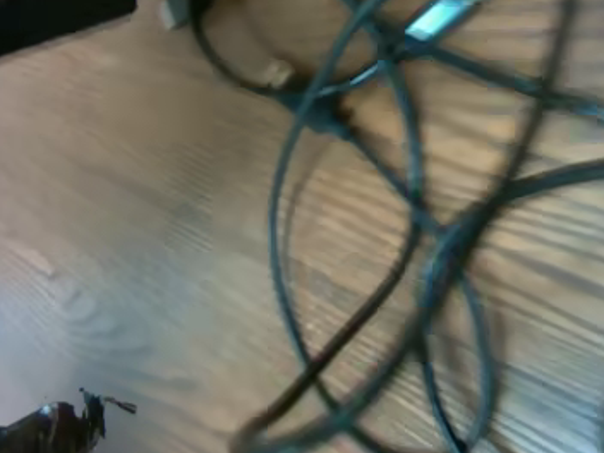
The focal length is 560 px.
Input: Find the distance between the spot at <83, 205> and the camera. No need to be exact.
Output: 38 centimetres.
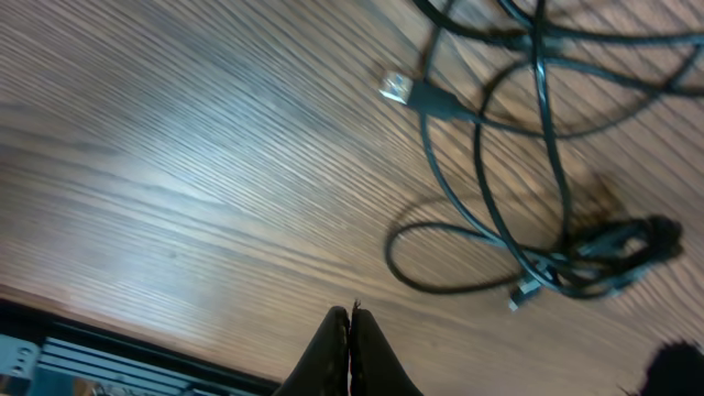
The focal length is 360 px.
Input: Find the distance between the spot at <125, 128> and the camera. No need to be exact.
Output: 20 centimetres.
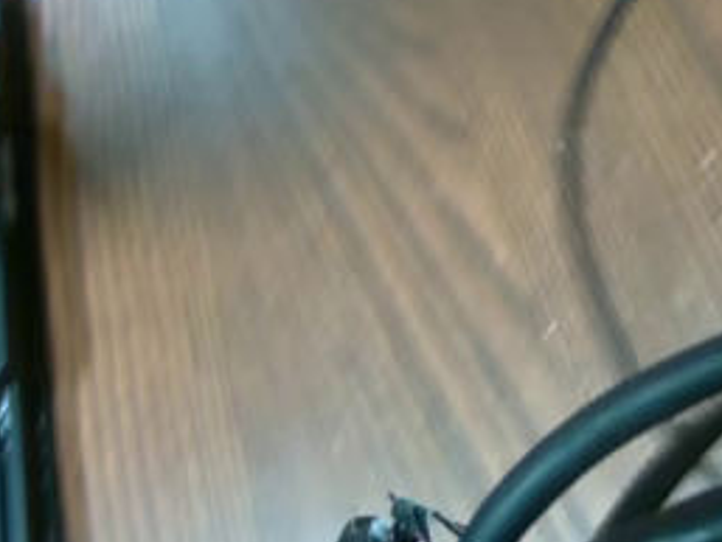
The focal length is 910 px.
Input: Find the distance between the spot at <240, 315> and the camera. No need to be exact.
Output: 36 centimetres.
